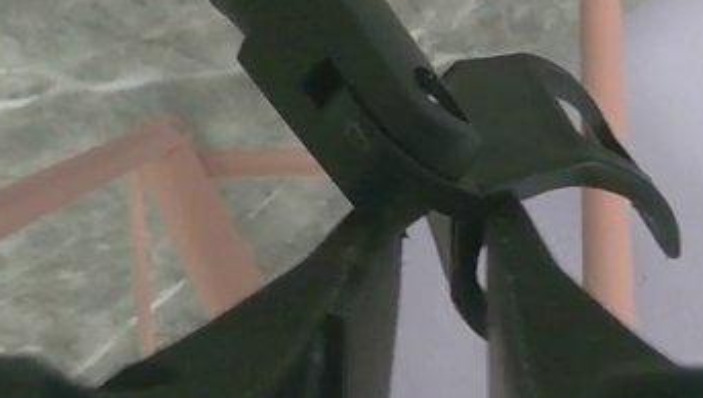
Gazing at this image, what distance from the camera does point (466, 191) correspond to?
13.3cm

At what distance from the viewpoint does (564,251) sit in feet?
1.17

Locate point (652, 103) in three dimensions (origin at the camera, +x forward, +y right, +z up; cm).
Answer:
(46.5, 16.4, 5.1)

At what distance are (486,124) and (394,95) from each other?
25 mm

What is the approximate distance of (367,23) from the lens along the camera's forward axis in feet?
0.46

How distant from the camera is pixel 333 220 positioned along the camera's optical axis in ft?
1.49

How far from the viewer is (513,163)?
14.4cm

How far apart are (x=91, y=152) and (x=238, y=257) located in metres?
0.05

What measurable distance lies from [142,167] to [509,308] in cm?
21.5

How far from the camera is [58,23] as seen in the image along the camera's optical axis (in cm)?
30.2

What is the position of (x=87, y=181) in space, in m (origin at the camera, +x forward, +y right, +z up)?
(0.248, -0.069, 0.006)

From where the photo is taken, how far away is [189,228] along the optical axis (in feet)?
0.92

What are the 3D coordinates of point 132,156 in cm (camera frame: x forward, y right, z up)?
(27.5, -6.4, 1.3)

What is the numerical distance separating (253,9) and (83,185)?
0.11 metres

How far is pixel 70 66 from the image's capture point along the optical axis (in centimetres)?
31.7

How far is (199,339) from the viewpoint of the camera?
85mm
